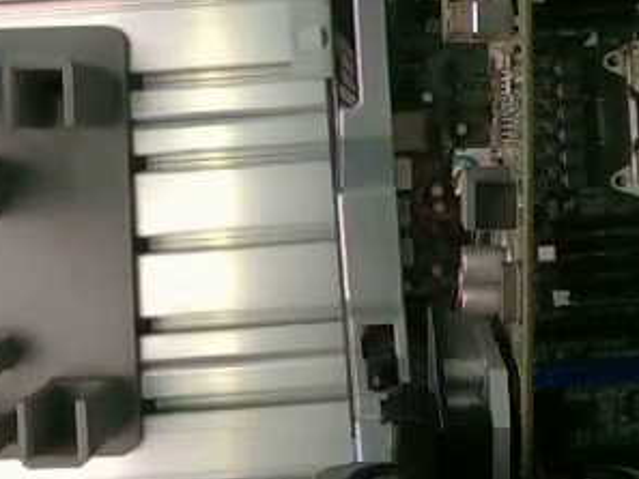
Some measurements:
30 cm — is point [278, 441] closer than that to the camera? no
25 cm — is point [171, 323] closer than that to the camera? no
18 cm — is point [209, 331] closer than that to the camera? no
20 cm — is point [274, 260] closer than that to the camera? no
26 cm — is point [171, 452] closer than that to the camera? no
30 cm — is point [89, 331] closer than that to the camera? no
